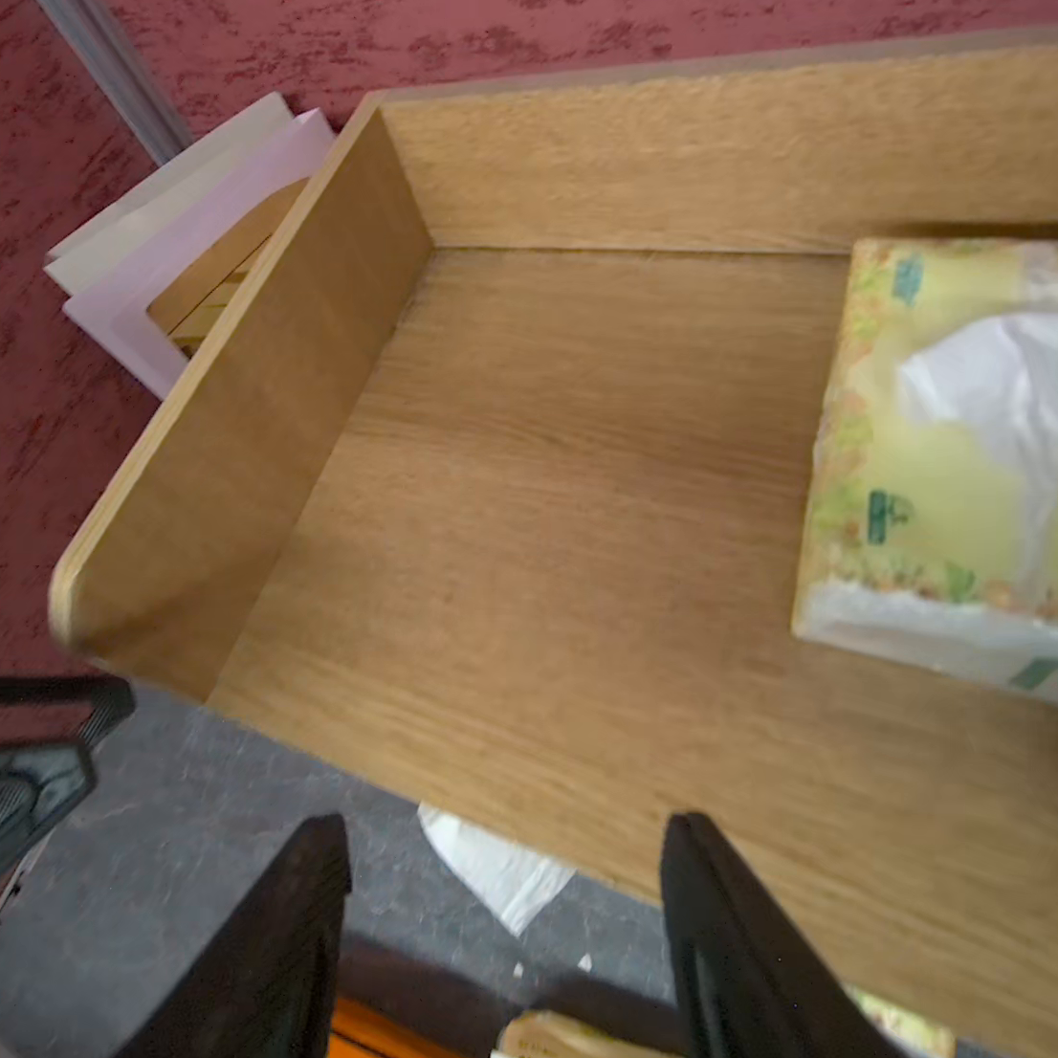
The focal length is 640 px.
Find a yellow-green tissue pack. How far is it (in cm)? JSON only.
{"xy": [1038, 541], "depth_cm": 15.8}
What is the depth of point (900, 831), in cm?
17.8
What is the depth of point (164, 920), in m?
0.551
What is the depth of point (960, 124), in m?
0.226
